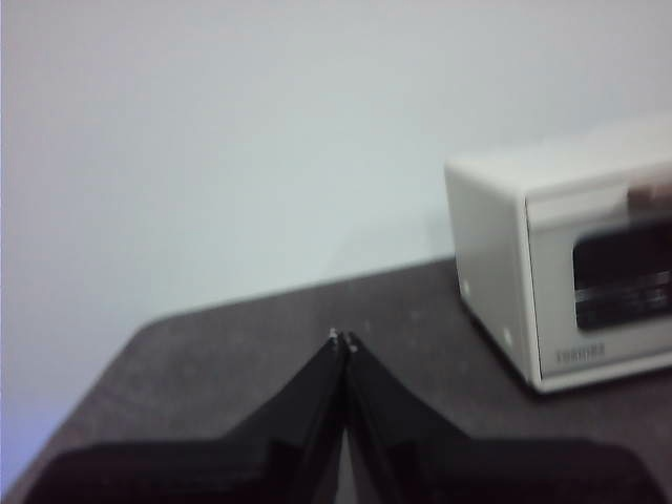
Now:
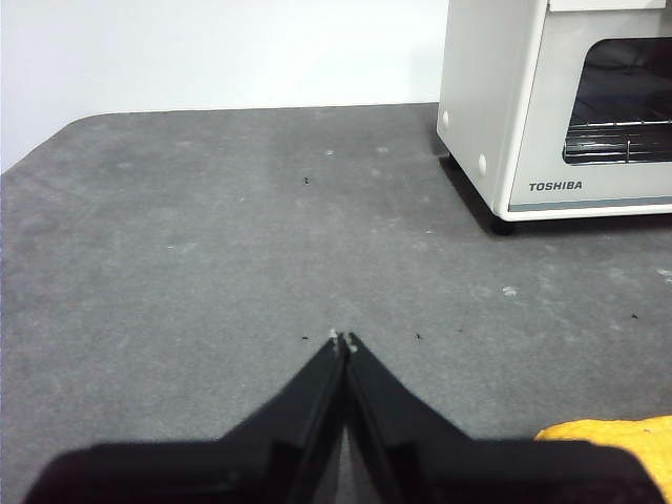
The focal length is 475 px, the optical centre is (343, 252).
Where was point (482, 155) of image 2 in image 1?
[506, 330]
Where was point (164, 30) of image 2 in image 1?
[212, 240]
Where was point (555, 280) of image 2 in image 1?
hidden
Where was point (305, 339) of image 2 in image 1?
out of view
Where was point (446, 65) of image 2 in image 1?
[457, 243]
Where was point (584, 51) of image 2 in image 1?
[569, 246]
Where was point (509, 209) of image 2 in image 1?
[543, 378]
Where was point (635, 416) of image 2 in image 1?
out of view
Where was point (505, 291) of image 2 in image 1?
hidden
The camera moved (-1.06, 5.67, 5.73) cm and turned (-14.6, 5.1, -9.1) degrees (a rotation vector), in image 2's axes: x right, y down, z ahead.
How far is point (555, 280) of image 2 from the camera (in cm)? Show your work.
In image 1: hidden, so can't triangulate
Depth by eye ≈ 35.4 cm
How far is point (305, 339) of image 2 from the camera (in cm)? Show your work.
In image 1: out of view, so can't triangulate
Depth by eye ≈ 30.4 cm
